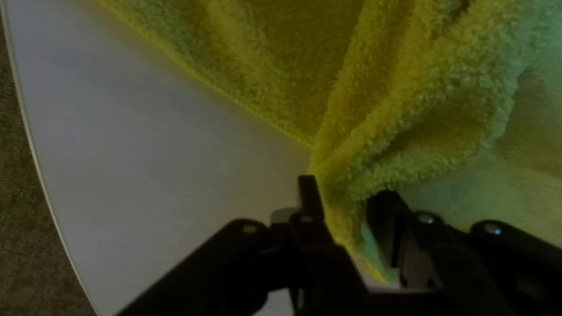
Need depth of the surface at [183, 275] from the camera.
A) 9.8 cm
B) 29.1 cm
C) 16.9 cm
A
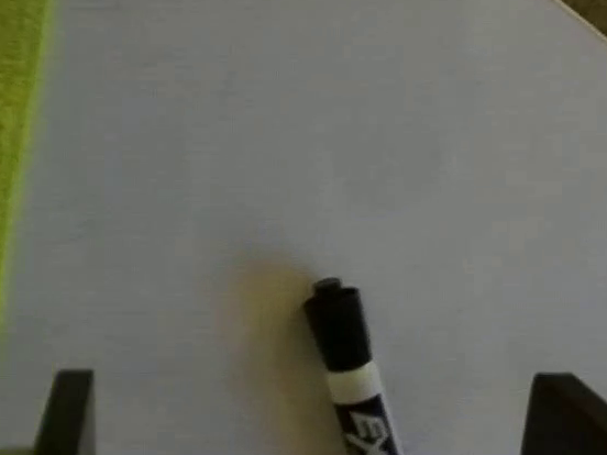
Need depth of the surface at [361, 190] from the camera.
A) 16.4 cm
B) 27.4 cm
B
